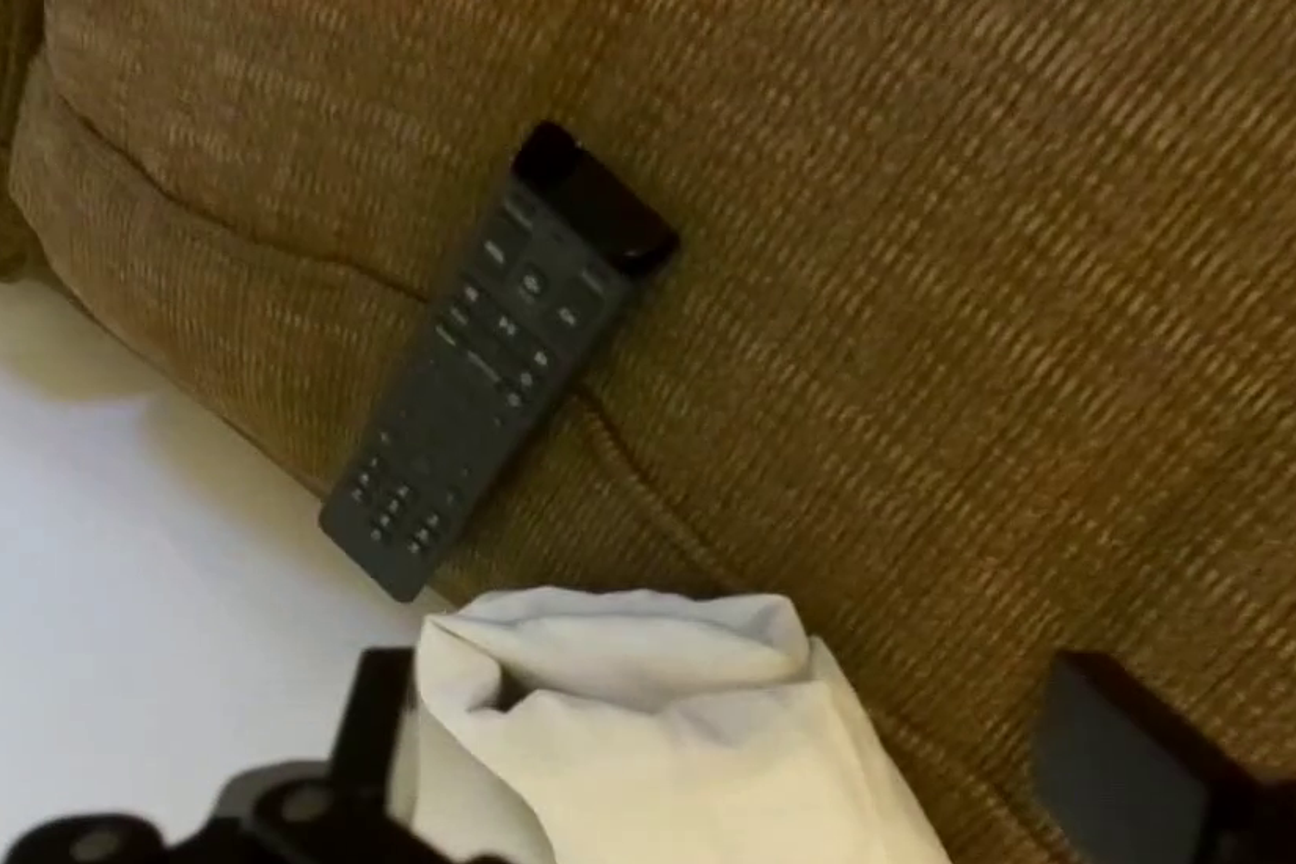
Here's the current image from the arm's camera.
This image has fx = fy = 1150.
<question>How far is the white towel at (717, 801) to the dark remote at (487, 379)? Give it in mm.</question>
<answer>133 millimeters or so.</answer>
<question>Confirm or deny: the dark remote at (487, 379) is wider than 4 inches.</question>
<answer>No</answer>
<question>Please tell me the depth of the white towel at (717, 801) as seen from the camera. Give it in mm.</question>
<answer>Maybe 269 millimeters.</answer>
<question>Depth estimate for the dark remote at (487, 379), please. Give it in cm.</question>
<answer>32.5 centimeters, roughly.</answer>
